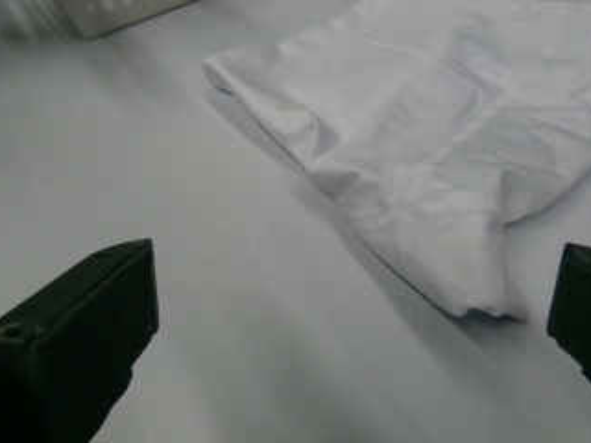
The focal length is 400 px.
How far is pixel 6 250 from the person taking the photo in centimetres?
20.6

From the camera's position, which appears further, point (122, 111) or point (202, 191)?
point (122, 111)

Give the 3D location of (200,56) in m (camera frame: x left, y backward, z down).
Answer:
(0.072, -0.306, -0.125)

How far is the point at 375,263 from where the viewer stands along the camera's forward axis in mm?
176

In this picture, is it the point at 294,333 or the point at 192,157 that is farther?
the point at 192,157

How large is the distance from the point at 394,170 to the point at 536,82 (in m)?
0.127

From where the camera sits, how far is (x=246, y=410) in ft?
0.471

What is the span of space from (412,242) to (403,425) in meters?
0.068

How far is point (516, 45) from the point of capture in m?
0.263

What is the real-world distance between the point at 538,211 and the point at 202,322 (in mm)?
158

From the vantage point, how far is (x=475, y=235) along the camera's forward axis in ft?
0.497

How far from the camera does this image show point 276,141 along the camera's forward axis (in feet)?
0.770

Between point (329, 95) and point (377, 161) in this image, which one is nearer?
point (377, 161)

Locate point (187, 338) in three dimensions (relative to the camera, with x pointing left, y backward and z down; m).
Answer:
(0.044, -0.164, 0.048)

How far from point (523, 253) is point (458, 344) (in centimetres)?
5.2

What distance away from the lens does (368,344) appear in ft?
0.502

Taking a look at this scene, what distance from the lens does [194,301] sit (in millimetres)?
174

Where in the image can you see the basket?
[109,15]
